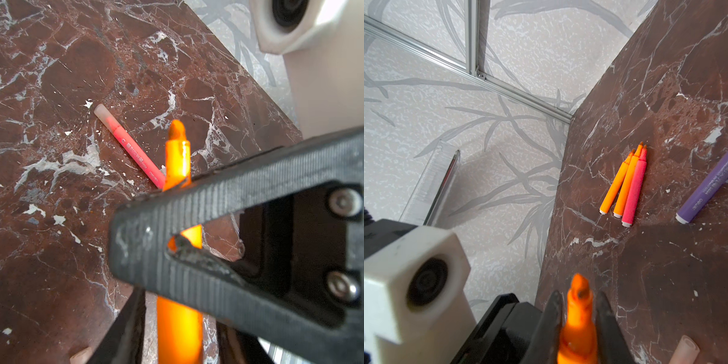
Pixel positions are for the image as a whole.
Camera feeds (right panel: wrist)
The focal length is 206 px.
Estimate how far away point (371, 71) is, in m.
0.631
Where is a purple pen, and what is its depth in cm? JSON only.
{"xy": [720, 169], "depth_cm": 20.0}
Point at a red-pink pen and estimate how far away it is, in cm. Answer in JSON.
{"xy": [636, 191], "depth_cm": 31.4}
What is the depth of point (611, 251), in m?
0.340
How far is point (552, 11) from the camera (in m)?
0.538
